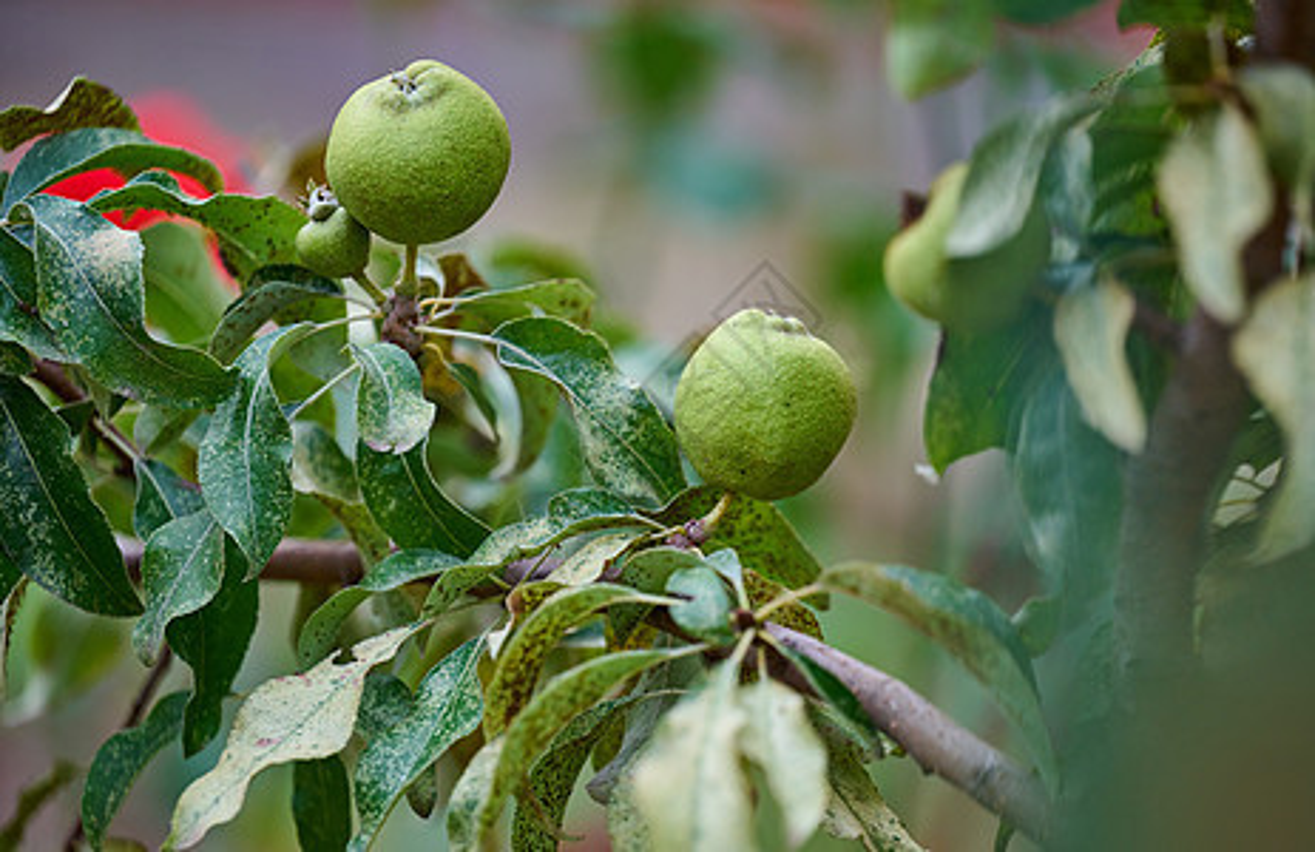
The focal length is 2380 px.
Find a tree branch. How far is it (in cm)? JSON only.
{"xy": [853, 674], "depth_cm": 58.0}
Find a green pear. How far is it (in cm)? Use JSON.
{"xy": [762, 407], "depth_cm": 62.1}
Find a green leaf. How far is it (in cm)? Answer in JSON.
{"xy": [251, 455], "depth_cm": 63.6}
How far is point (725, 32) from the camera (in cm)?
51.7
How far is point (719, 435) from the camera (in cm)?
62.8
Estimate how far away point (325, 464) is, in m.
0.727
